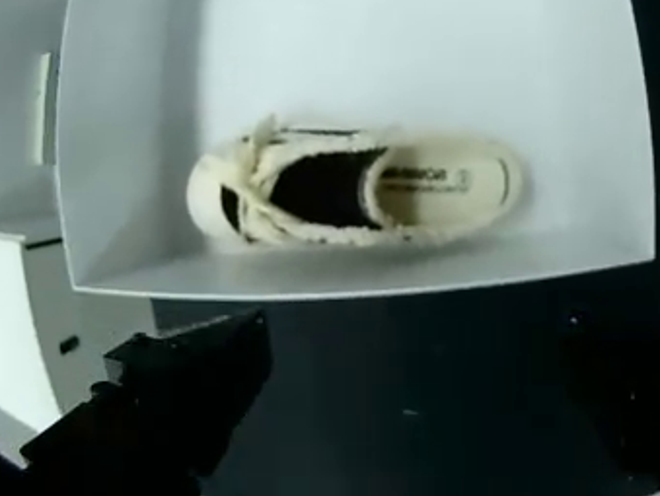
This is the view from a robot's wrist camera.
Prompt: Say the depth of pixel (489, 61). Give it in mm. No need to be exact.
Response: Roughly 300mm from the viewpoint.

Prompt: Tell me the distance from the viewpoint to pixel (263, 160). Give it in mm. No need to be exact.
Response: It's roughly 272mm from the lens.

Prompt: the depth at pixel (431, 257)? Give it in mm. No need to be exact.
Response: 280mm from the camera.

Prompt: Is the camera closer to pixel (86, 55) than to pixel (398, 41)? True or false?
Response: True.

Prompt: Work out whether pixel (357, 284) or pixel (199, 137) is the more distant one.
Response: Pixel (199, 137) is the farther one.

